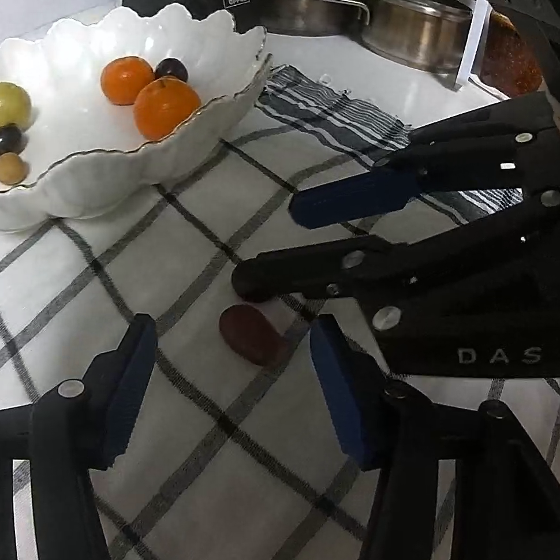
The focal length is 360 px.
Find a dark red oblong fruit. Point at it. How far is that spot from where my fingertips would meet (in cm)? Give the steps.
Where the fingertips would meet: pixel (232, 323), depth ~ 13.1 cm
Dark red oblong fruit: pixel (250, 333), depth ~ 14.0 cm
Ahead = object depth - fingertip depth = 14.0 - 13.1 = 0.9 cm
Right of the fingertips ~ 0.7 cm
Down from the fingertips ~ 0.7 cm
Total distance = sqrt(ahead**2 + right**2 + down**2) = sqrt(0.9**2 + 0.7**2 + 0.7**2) = 1.3 cm
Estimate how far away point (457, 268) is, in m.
0.074
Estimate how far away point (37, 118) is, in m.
0.269
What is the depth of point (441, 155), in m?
0.120
